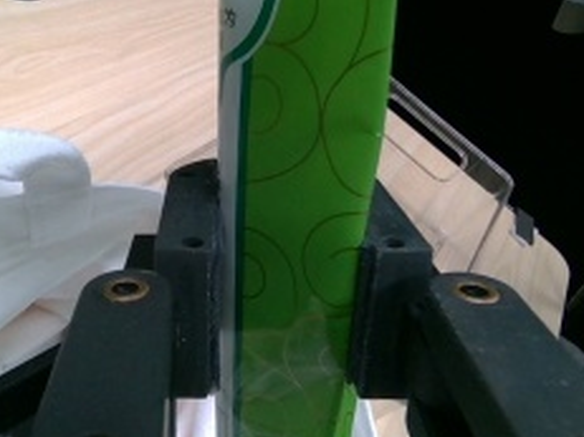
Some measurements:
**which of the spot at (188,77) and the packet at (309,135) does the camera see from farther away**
spot at (188,77)

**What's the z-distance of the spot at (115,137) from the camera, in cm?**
36.3

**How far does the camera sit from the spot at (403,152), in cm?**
53.6

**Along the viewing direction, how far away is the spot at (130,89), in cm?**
39.9

